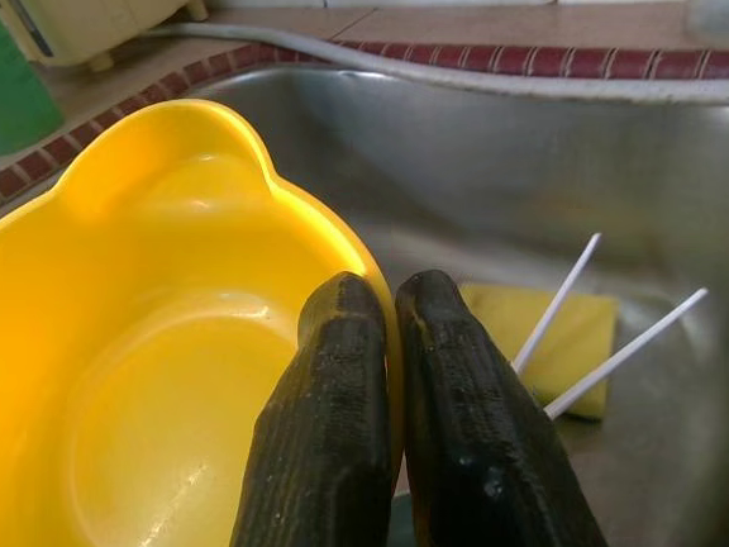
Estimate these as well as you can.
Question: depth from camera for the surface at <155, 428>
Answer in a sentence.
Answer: In camera coordinates, the surface at <155, 428> has a depth of 14.3 cm.

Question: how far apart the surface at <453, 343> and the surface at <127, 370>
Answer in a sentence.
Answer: The Euclidean distance from the surface at <453, 343> to the surface at <127, 370> measures 11.8 cm.

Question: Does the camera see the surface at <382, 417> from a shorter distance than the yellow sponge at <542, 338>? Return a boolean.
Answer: true

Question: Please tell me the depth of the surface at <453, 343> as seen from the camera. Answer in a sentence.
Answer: From the lens, the surface at <453, 343> is about 7.2 cm away.

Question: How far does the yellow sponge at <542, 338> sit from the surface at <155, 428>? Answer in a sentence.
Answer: Measured point to point, the surface at <155, 428> and the yellow sponge at <542, 338> are 21.7 cm apart.

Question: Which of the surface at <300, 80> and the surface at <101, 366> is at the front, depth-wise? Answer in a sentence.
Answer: When the surface at <300, 80> and the surface at <101, 366> are compared by distance to the camera, the closer is the surface at <101, 366>.

